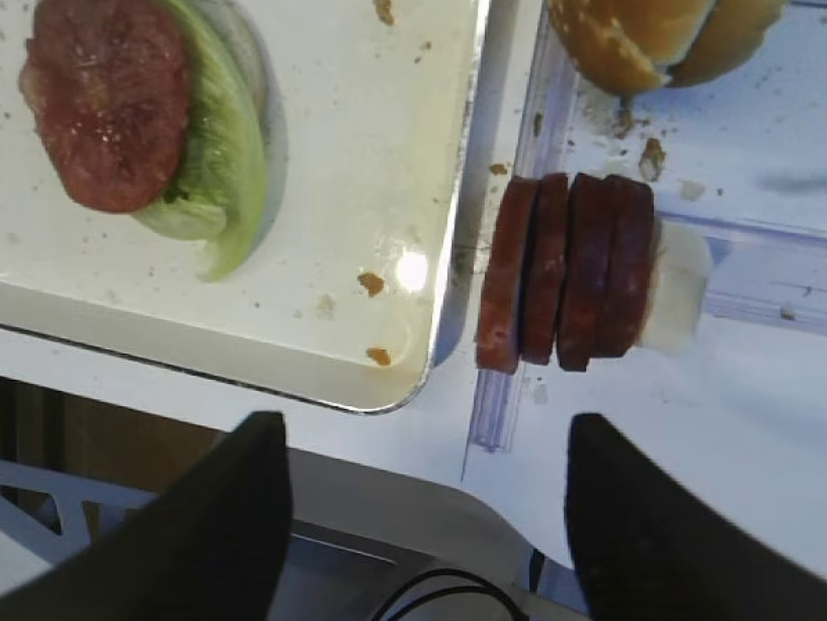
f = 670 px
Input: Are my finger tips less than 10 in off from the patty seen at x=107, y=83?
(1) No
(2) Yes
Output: 2
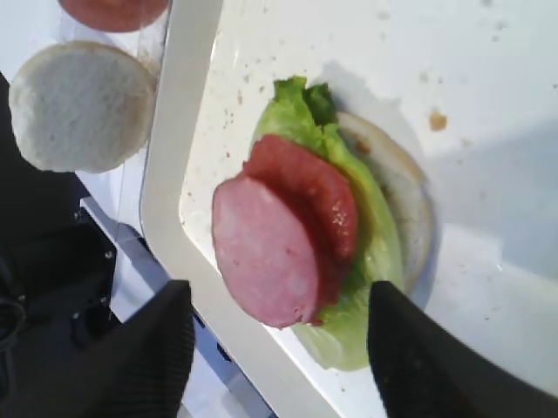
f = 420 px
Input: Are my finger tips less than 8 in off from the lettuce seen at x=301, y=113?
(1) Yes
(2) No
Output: 1
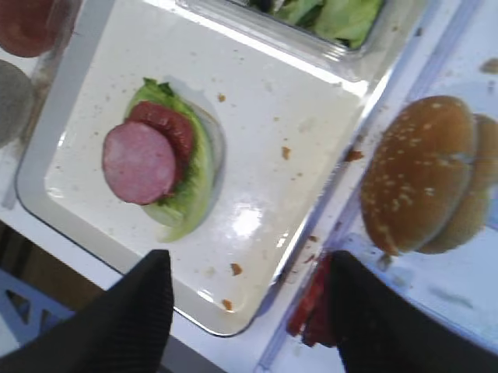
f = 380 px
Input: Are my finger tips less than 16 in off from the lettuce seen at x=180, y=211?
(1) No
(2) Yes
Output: 2
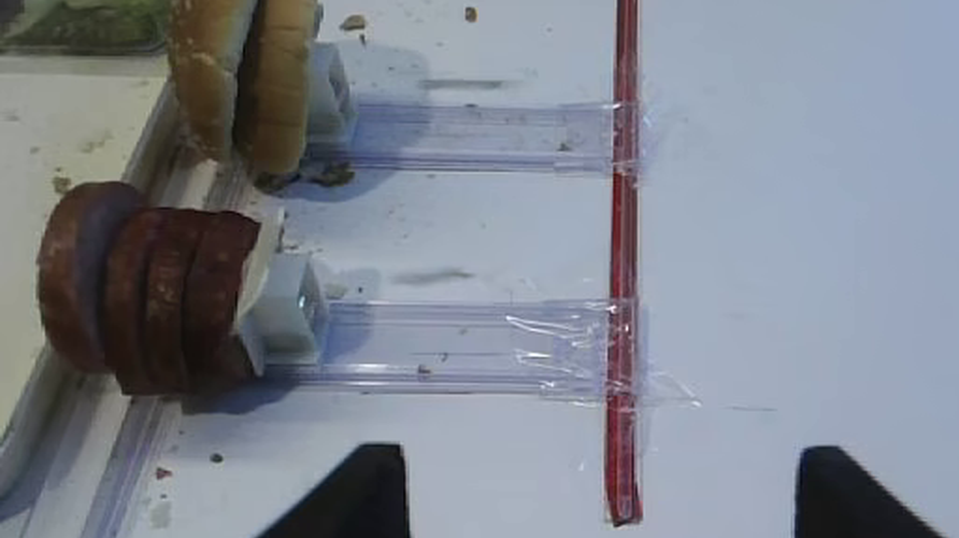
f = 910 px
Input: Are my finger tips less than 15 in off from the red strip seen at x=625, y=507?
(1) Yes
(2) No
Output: 1
